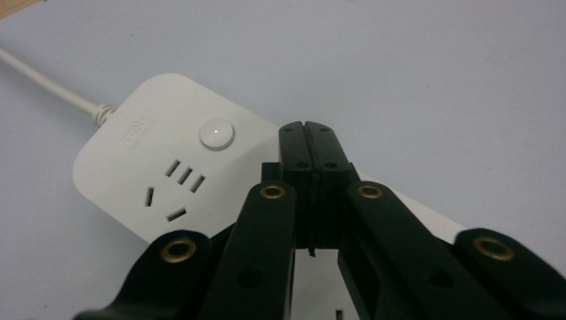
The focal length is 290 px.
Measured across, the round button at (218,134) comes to 1.5 centimetres.
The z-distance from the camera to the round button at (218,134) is 12.4 centimetres.
